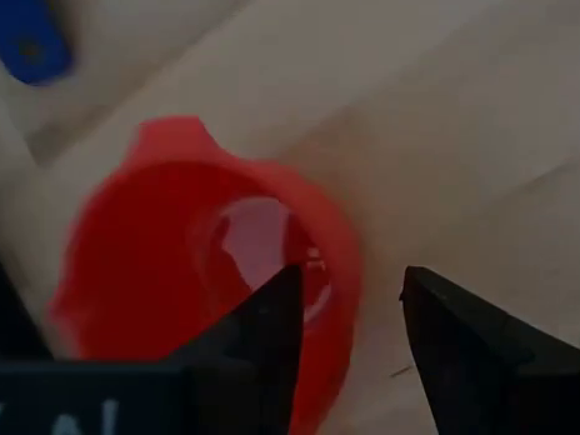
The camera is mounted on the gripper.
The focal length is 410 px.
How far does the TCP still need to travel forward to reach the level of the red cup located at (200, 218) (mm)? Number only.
27
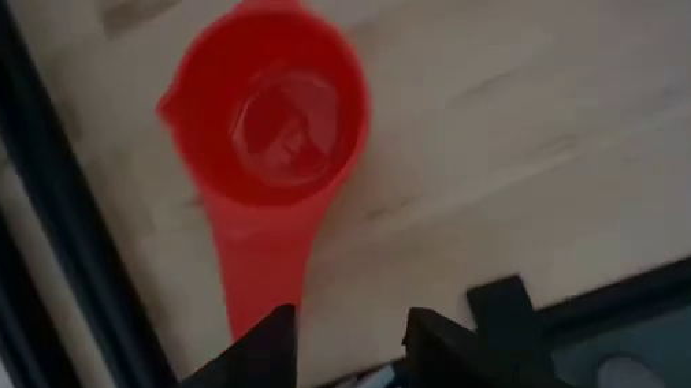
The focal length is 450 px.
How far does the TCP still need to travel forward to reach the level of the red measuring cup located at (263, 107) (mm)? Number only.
117
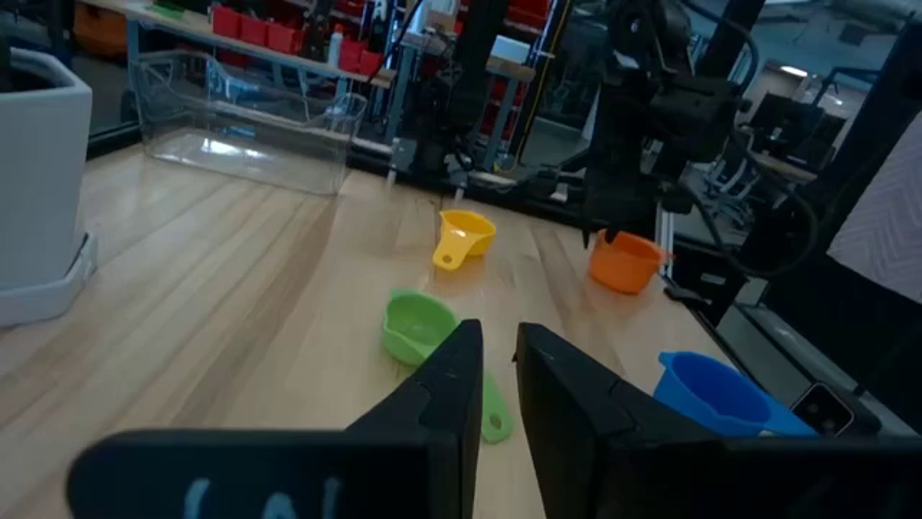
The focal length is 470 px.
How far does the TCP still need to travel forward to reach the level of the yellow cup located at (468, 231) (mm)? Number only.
409
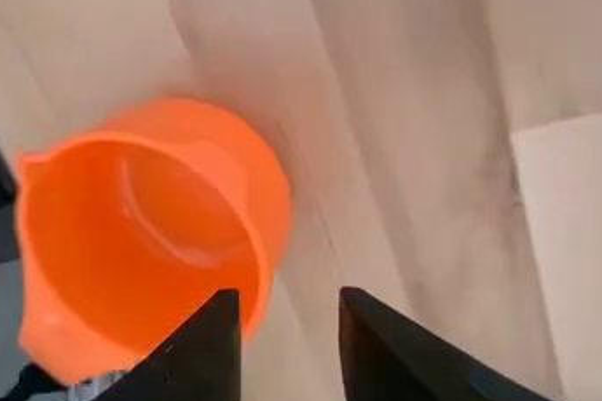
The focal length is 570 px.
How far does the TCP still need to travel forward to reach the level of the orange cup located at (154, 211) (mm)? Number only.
113
